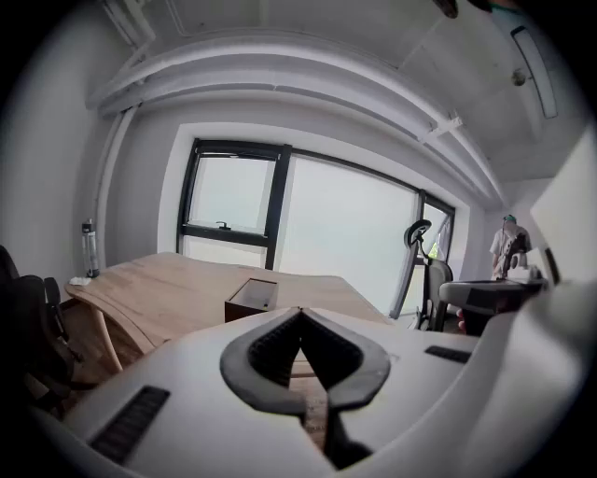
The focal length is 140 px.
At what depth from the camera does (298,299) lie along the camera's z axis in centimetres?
61.8

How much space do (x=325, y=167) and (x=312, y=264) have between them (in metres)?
0.976

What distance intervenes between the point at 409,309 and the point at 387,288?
65.3 cm

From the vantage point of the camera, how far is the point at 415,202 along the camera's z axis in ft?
4.774

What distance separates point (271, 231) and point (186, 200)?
88.8 centimetres

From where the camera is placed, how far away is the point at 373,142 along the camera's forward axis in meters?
0.983

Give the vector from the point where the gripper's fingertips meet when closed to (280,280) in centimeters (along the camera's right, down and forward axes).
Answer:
(-11.6, 18.9, 68.9)

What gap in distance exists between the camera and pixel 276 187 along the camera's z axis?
46.09 inches

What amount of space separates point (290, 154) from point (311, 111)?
1.324ft

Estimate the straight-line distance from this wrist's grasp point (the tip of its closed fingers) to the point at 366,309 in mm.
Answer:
624

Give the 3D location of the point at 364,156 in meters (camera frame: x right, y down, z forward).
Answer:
(0.590, -0.747, 1.100)

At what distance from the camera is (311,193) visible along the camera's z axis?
1.308m

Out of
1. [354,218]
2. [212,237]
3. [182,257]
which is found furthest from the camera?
[354,218]

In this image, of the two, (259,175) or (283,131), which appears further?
(259,175)

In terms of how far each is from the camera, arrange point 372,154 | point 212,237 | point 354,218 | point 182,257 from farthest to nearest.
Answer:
point 354,218, point 212,237, point 372,154, point 182,257

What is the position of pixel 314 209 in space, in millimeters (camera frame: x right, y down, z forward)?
(153, -283, 1329)

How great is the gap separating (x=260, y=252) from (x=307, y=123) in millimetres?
1161

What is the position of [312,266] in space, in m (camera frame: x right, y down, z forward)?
(0.141, 0.276, 1.388)

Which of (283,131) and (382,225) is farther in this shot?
(382,225)

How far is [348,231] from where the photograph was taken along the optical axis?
1.393 meters

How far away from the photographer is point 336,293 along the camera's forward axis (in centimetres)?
72.3

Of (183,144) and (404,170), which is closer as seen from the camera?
(183,144)

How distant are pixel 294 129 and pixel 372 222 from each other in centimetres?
117.2

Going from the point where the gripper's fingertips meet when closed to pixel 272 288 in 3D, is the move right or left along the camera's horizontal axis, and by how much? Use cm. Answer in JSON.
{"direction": "left", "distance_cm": 10.1}

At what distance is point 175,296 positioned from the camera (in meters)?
0.419

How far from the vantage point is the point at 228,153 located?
1.114 meters

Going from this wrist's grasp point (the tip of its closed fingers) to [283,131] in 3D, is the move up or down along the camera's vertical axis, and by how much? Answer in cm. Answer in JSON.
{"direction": "up", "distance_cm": 89.6}
